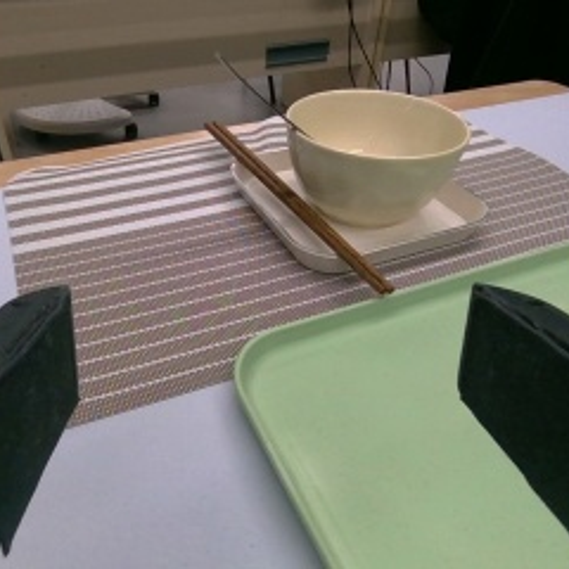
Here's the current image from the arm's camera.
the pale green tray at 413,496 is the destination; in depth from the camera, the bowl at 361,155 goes closer
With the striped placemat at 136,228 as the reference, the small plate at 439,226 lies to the right in the picture.
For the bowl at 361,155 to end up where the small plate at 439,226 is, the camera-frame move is 72mm right, 35mm down and 59mm forward.
